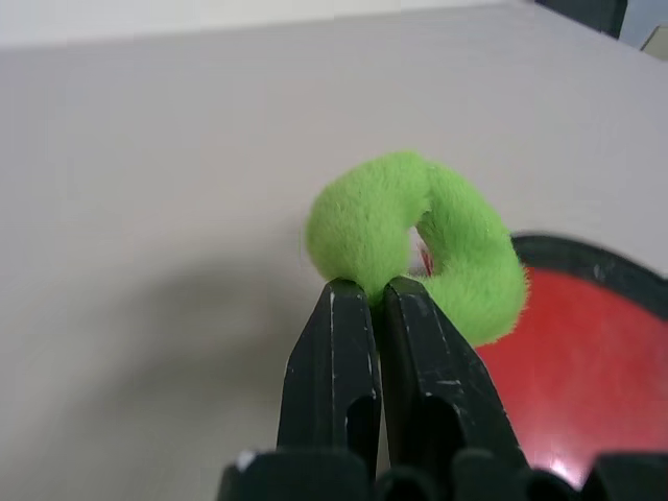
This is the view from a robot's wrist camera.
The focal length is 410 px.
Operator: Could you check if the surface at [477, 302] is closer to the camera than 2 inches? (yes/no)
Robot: no
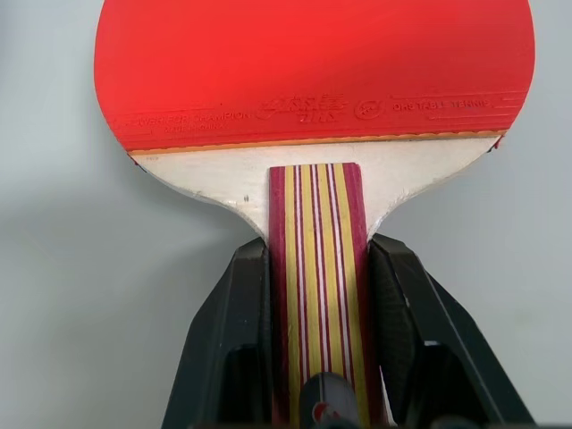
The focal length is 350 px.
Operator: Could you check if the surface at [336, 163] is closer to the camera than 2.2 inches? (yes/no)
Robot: no
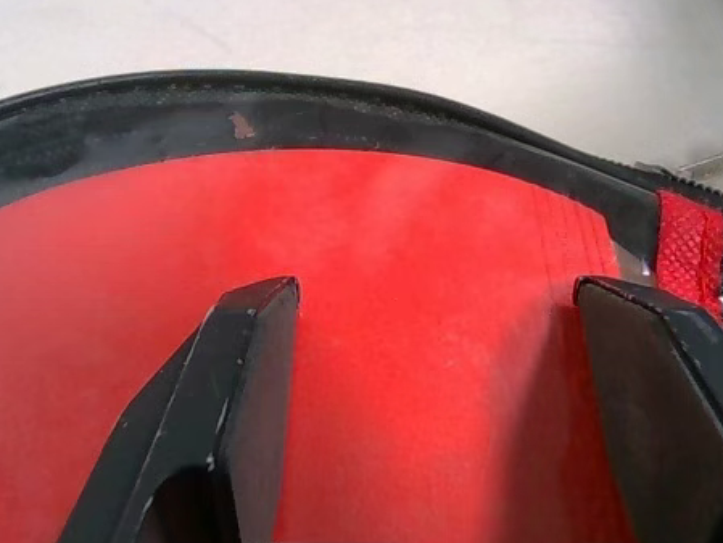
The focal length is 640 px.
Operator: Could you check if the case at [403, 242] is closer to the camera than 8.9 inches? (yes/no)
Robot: yes
